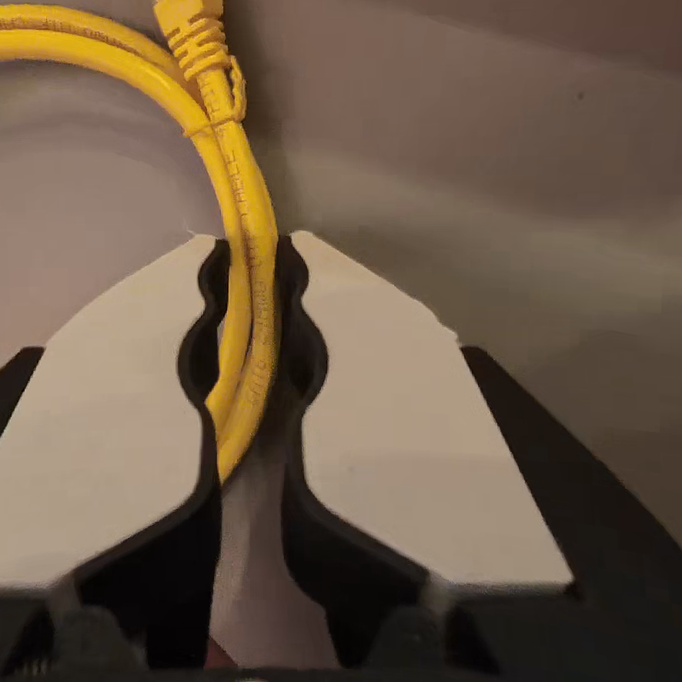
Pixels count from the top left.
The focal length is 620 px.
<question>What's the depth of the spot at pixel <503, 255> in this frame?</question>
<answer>approximately 14.3 cm</answer>
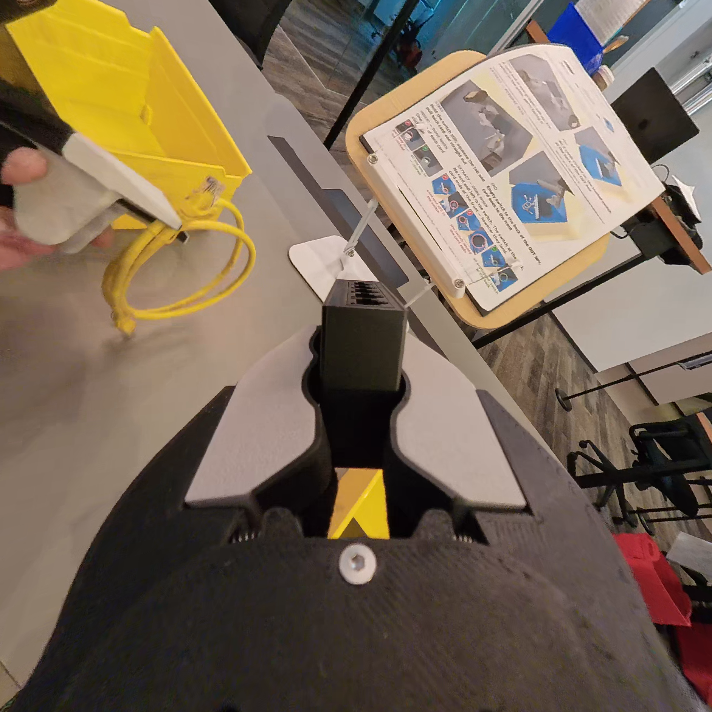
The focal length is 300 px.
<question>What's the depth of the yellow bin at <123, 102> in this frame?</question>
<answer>approximately 38.4 cm</answer>
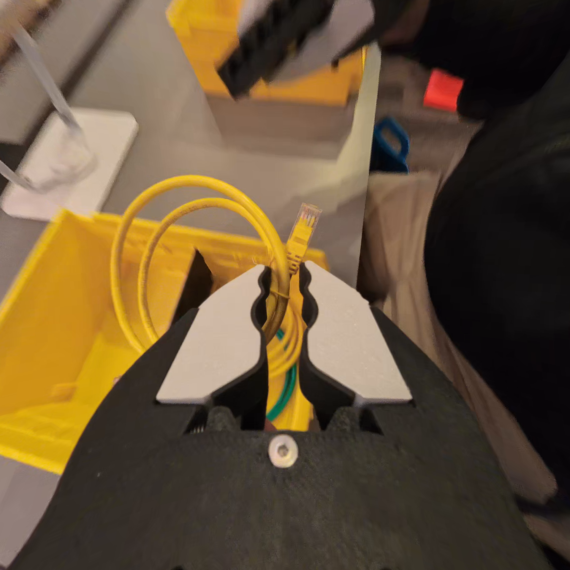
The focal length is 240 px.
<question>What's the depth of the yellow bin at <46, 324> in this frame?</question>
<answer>approximately 25.2 cm</answer>
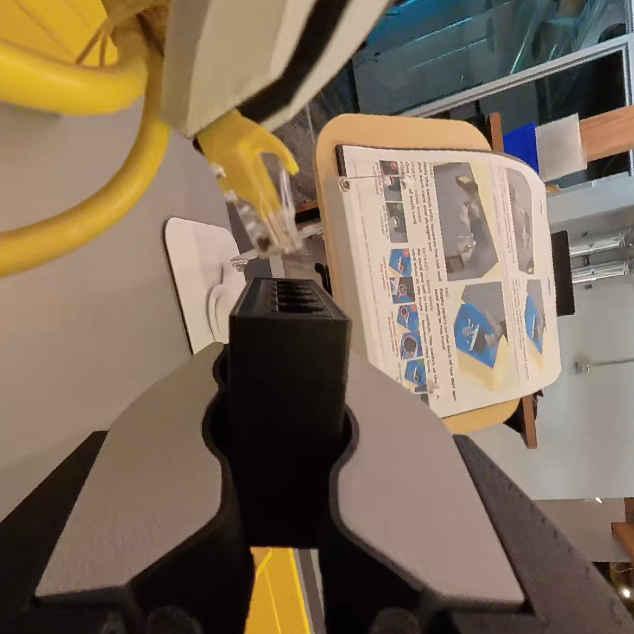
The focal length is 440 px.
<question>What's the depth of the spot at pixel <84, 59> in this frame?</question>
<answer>approximately 29.1 cm</answer>
